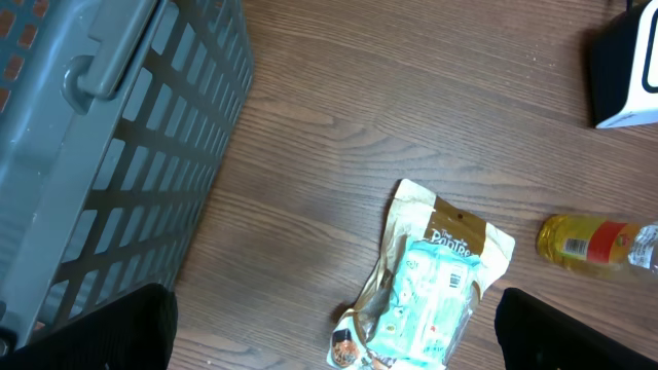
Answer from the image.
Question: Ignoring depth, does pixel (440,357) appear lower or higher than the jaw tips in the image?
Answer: lower

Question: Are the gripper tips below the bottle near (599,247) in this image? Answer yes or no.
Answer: yes

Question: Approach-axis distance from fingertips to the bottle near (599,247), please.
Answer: approx. 7.4in

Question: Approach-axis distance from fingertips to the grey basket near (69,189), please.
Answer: approx. 2.1in

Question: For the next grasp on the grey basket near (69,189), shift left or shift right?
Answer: left

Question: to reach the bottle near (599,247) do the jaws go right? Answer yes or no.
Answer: yes

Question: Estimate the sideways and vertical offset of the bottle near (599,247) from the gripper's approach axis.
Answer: right by 10.1in, then down by 4.7in

